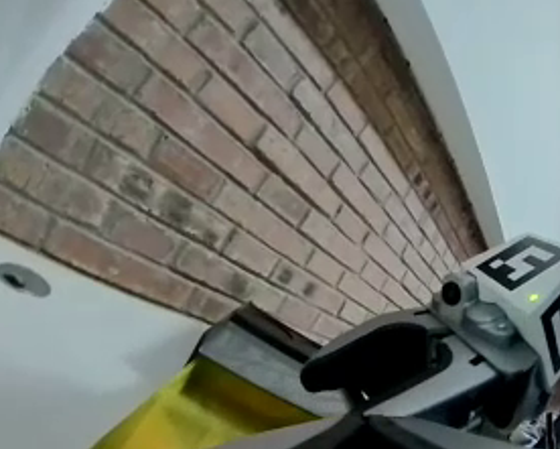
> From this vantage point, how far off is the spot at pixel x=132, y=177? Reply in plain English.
Roughly 0.448 m from the viewpoint.
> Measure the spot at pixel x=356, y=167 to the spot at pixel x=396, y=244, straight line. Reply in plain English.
It comes to 0.286 m.
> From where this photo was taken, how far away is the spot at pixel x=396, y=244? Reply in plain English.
Roughly 0.817 m from the viewpoint.
